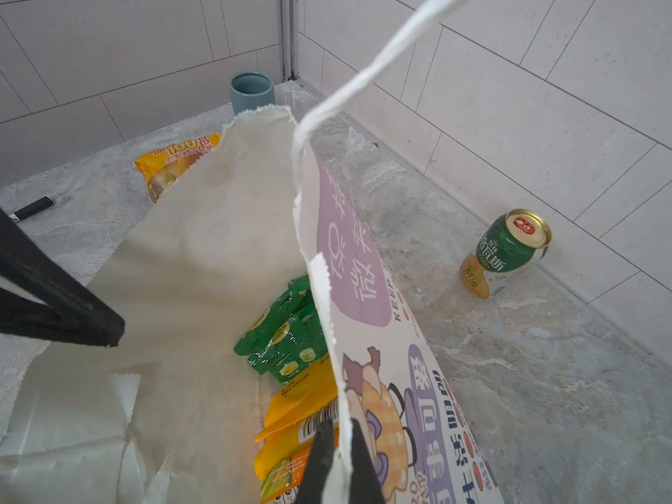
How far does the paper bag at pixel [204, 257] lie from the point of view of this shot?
Roughly 9.0 inches
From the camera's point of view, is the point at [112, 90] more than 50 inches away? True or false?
False
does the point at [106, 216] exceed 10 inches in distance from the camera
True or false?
True
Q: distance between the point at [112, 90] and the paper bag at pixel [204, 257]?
Roughly 19.5 inches
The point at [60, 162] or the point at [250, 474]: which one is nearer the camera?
The point at [250, 474]
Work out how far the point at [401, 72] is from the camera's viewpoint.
Roughly 20.5 inches
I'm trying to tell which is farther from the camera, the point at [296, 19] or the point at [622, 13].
The point at [296, 19]
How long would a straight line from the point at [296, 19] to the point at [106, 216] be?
Roughly 20.3 inches
